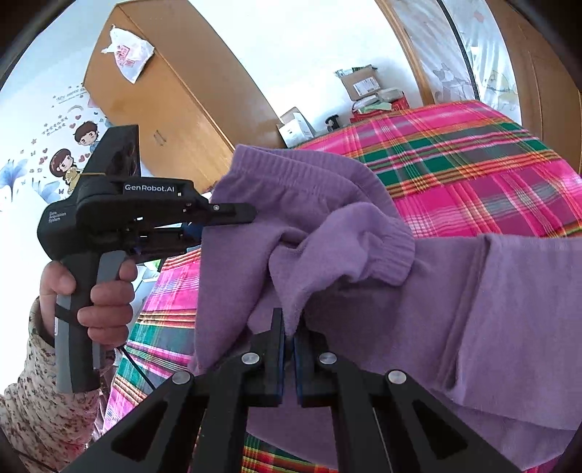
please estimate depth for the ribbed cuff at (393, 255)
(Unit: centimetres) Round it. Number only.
15
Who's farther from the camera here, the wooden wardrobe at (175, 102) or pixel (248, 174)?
wooden wardrobe at (175, 102)
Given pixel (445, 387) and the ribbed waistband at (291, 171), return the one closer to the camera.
pixel (445, 387)
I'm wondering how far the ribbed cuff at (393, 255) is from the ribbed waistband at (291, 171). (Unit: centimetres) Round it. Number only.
10
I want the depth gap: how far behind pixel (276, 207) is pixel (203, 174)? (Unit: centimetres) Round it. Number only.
104
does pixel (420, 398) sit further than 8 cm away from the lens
no
